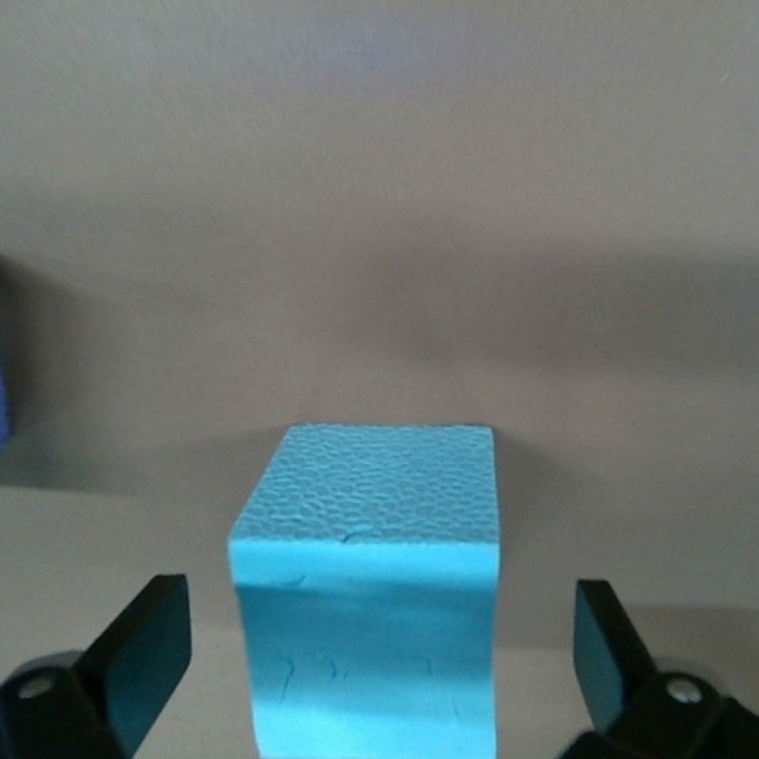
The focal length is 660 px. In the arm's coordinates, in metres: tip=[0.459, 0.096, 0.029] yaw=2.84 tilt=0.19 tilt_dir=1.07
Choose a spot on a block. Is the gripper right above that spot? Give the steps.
Block: pixel (366, 598)
Where the gripper would land: (387, 593)
Gap right in the picture ≈ -0.003 m
Gap up in the picture ≈ 0.015 m
Picture right, in the arm's axes = (cos(yaw), sin(yaw)) = (cos(2.84), sin(2.84)) = (-0.955, 0.297)
Picture up, in the arm's axes = (-sin(yaw), cos(yaw)) = (-0.297, -0.955)
Move = gap right · picture right + gap up · picture up = -0.003 · (-0.955, 0.297) + 0.015 · (-0.297, -0.955) = (-0.002, -0.015) m
New position = tip + move = (0.459, 0.096) + (-0.002, -0.015) = (0.457, 0.081) m
Distance to move = √((-0.002)² + (-0.015)²) = 0.015 m
Lined up (within 0.02 m)? 0.015 < 0.02, so yes
